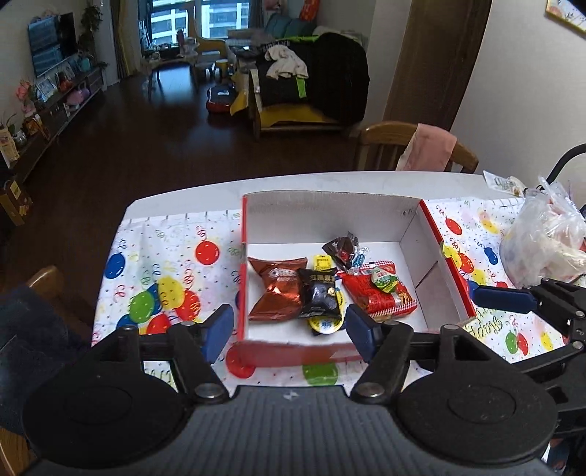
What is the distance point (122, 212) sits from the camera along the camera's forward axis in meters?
1.463

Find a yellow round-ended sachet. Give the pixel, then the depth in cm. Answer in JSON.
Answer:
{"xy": [324, 324], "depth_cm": 34.6}

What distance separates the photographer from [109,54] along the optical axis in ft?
8.935

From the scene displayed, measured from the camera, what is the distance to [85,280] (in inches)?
45.18

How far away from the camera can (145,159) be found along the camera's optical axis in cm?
181.6

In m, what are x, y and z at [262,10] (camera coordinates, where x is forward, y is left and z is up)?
(3.168, 0.436, 3.724)

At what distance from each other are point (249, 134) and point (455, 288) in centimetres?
206.4

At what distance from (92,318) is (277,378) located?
18.77 inches

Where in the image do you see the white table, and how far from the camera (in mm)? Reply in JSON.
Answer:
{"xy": [184, 193], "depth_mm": 521}

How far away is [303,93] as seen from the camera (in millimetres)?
1671

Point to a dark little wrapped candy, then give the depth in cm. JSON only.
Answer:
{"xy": [342, 246], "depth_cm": 42.0}

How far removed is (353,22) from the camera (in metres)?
1.639

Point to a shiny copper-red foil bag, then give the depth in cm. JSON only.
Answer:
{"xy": [278, 293], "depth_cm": 34.9}

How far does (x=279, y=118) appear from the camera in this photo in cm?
185.5

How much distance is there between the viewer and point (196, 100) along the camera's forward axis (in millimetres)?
2544

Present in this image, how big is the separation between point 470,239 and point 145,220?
26.33 inches

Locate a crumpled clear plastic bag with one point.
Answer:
(541, 241)

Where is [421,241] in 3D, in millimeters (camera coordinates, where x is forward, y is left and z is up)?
(402, -209, 4)

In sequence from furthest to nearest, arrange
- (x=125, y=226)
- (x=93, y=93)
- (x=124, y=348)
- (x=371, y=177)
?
1. (x=93, y=93)
2. (x=371, y=177)
3. (x=125, y=226)
4. (x=124, y=348)

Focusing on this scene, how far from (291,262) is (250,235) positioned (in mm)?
88

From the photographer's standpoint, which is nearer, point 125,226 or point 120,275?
point 120,275

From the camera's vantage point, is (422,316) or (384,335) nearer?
(384,335)
